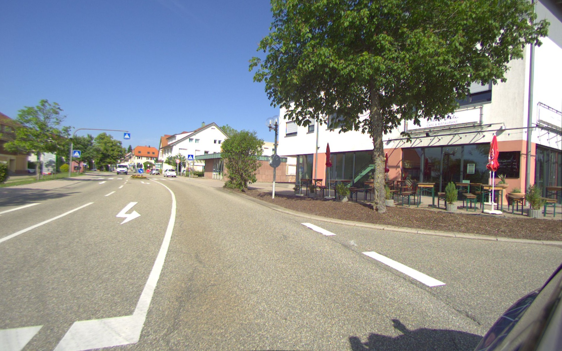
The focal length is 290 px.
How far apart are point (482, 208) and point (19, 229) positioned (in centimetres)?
1218

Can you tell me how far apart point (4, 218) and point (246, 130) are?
465 inches

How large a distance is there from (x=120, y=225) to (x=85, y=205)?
4460 millimetres

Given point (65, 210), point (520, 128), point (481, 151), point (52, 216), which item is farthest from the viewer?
point (481, 151)

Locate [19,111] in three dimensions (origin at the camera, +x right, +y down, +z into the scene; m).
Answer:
(-20.78, -4.67, 23.41)

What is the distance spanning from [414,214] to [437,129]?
24.8 ft

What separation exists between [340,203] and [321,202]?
707 millimetres

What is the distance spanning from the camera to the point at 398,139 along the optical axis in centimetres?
1590

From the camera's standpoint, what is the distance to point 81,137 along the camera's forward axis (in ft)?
147

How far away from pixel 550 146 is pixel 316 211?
444 inches

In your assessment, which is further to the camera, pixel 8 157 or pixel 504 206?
pixel 8 157

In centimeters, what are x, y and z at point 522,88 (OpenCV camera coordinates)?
(948, -312, 1124)

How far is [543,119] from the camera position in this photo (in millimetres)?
11834

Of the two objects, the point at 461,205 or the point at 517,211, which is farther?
the point at 461,205

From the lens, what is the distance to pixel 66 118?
989 inches

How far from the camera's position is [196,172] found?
65.9m

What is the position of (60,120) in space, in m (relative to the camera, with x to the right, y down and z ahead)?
(-18.64, -4.24, 25.02)

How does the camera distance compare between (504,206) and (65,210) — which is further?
(504,206)

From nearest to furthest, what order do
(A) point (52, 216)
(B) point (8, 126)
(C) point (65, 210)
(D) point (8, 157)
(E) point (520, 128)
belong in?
(A) point (52, 216)
(C) point (65, 210)
(E) point (520, 128)
(B) point (8, 126)
(D) point (8, 157)

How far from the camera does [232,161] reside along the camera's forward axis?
19.8 metres

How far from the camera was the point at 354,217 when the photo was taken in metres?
8.58

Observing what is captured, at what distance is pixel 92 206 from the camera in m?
9.96

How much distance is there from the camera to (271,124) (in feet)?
44.3
